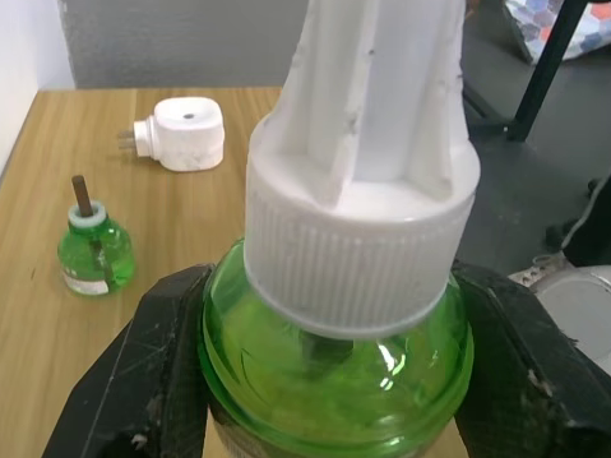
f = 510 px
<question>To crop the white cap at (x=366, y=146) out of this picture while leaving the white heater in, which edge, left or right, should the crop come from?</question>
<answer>Right.</answer>
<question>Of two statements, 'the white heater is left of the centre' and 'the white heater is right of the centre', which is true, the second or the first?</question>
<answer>The first.</answer>
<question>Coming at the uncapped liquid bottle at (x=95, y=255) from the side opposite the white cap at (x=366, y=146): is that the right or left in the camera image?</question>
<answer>Left.</answer>
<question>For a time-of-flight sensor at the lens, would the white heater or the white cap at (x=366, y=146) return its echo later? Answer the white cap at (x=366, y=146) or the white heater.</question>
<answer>The white heater.</answer>
